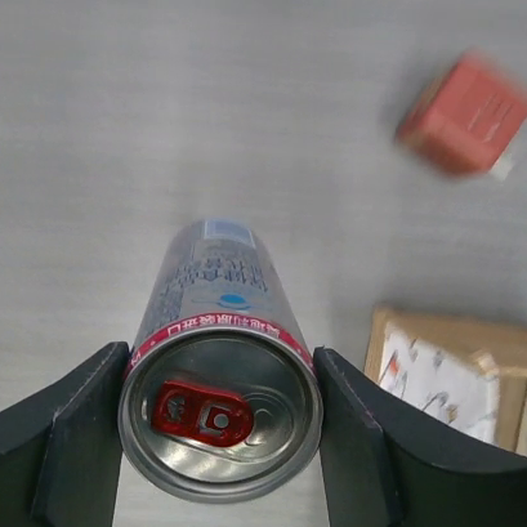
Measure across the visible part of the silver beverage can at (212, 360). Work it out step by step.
Real size: about 4.6 cm
Edge pixels: (135, 342), (315, 385)
Size in pixels = sqrt((315 - 135)^2 + (385 - 342)^2) = 185 px
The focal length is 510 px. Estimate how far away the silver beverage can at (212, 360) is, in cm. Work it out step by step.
Distance = focal length * real size / size in pixels = 510 * 4.6 / 185 = 12.7 cm
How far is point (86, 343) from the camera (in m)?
0.386
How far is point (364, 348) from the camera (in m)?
0.390
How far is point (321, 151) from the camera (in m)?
0.375
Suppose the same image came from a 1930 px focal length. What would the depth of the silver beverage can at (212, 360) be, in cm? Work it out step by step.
Distance = focal length * real size / size in pixels = 1930 * 4.6 / 185 = 48.0 cm
